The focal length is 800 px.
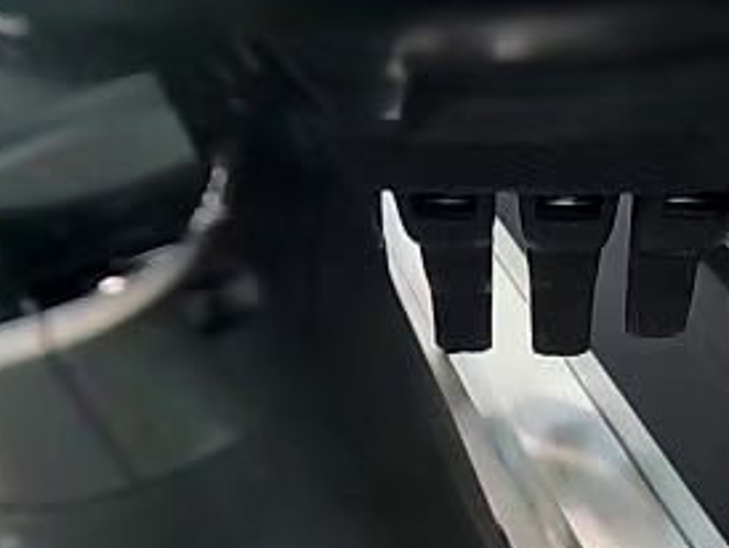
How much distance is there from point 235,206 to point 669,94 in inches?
1.17

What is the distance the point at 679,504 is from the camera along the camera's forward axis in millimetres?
194

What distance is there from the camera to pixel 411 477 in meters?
0.06

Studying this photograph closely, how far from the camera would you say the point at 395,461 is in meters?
0.06

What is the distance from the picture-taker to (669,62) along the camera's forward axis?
53 mm

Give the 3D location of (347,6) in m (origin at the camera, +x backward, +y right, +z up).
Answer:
(-0.053, -0.001, 0.015)

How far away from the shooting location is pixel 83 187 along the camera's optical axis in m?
0.06

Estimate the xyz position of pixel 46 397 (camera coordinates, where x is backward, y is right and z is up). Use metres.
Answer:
(-0.050, -0.018, -0.007)

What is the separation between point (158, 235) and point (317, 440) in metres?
0.02

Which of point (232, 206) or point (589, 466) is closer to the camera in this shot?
point (232, 206)

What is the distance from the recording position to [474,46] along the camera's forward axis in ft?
0.18

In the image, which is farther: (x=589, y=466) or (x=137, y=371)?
(x=589, y=466)

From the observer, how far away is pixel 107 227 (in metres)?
0.06

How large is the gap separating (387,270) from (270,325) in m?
0.01

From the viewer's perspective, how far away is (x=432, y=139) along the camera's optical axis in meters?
0.06

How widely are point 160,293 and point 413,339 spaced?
0.068ft

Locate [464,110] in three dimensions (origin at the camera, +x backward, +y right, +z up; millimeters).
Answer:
(-57, 7, 11)

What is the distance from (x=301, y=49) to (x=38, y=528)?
1.35 inches

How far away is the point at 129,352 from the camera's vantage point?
5.0cm
